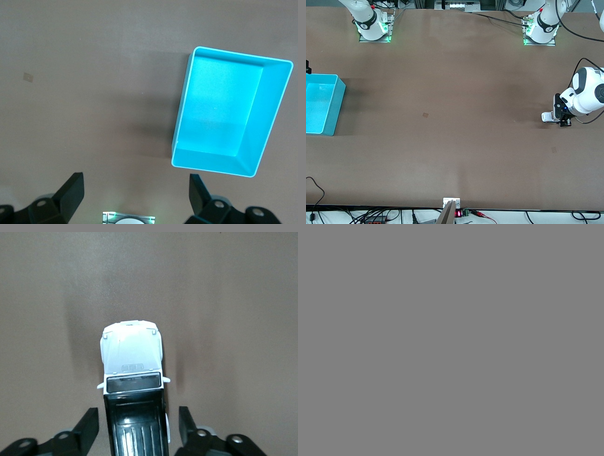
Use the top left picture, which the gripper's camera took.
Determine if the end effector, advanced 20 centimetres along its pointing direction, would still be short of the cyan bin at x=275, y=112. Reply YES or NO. YES
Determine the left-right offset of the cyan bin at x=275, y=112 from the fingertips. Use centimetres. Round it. right: 33
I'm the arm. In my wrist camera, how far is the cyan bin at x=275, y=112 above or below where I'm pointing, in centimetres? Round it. up: 3
